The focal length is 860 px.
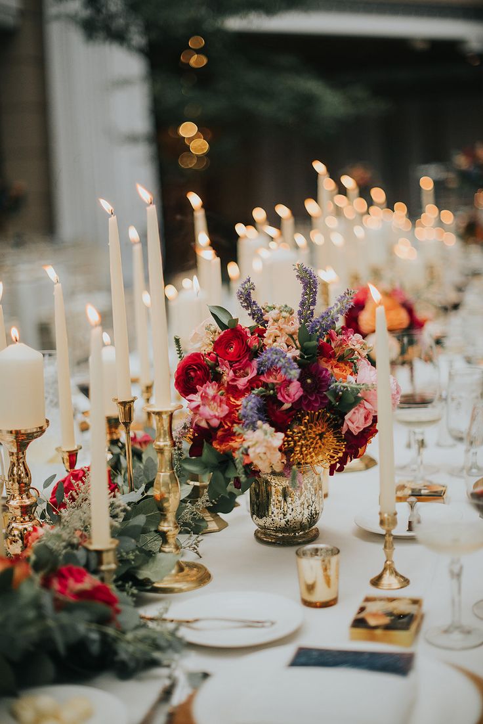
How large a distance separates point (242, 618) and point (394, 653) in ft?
0.73

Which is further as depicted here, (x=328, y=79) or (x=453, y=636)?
(x=328, y=79)

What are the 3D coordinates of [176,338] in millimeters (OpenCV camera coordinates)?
(-99, -36, 1310)

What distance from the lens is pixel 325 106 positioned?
8.92 metres

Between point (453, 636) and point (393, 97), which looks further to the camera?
point (393, 97)

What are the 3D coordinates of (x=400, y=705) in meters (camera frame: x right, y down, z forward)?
(0.14, 0.31, 0.78)

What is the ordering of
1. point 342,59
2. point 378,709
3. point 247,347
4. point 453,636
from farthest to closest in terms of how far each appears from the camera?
1. point 342,59
2. point 247,347
3. point 453,636
4. point 378,709

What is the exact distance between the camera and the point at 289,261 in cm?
206

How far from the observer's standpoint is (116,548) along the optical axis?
3.57 ft

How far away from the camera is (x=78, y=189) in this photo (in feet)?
28.9

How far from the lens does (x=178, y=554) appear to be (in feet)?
3.76

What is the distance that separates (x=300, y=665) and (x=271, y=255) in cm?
133

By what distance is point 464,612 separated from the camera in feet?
3.44

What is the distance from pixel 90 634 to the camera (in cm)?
86

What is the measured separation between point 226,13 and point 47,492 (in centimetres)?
729

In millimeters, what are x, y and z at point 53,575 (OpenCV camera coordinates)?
(-198, 225, 902)

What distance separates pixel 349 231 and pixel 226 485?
6.56 ft

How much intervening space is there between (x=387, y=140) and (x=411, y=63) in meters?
1.16

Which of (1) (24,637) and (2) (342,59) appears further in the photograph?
(2) (342,59)

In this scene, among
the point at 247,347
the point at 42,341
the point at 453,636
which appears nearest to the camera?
the point at 453,636

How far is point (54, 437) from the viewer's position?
5.51 feet

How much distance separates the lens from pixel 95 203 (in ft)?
28.5

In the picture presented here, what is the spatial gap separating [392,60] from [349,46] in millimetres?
924
